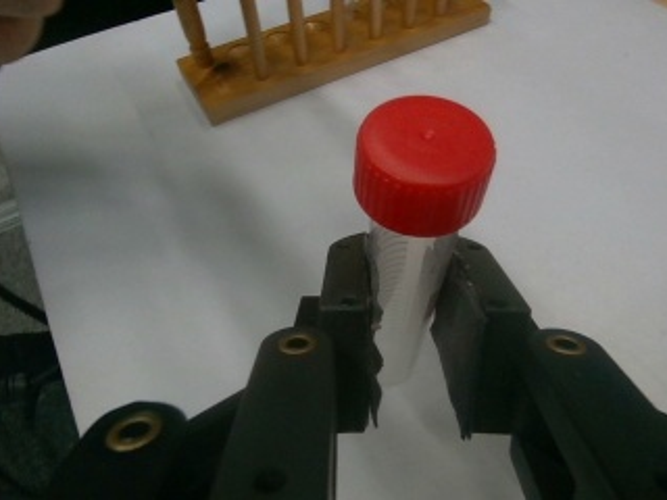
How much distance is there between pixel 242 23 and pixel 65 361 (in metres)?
0.301

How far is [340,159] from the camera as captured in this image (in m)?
0.283

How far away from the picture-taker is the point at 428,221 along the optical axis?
2.14 inches

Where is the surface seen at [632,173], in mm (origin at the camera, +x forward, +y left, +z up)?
(258, -178, 45)

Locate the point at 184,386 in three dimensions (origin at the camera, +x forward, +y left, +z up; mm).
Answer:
(204, 66, -60)

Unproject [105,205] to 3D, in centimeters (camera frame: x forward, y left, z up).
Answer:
(27.4, 13.4, 2.6)

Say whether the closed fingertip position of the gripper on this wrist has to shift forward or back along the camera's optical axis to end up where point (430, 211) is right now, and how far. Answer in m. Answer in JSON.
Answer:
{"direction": "back", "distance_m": 0.059}

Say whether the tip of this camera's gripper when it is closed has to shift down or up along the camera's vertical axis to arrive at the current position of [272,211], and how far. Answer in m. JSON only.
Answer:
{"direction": "up", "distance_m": 0.028}

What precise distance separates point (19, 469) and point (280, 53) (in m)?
0.307

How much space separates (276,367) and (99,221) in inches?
9.40

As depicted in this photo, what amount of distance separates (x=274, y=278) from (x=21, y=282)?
1073 mm

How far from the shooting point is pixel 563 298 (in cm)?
21.5

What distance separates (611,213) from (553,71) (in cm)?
13.4

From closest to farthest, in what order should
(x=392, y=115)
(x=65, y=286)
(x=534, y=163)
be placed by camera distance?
(x=392, y=115)
(x=65, y=286)
(x=534, y=163)

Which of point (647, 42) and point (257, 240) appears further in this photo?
point (647, 42)

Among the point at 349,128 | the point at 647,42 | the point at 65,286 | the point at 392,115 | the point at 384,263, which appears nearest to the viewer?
the point at 392,115

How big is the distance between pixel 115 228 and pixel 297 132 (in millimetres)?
124

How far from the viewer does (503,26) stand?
358 millimetres

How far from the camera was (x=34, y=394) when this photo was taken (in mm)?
286

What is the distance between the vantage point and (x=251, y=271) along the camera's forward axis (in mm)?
238

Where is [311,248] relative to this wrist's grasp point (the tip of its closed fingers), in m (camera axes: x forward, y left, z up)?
(0.133, 0.027, 0.007)

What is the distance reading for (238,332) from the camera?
8.59 inches

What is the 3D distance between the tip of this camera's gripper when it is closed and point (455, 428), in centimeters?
10.5

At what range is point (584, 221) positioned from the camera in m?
0.241

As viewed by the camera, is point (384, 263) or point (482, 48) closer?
point (384, 263)

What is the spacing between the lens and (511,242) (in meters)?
0.237

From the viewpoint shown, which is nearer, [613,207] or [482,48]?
[613,207]
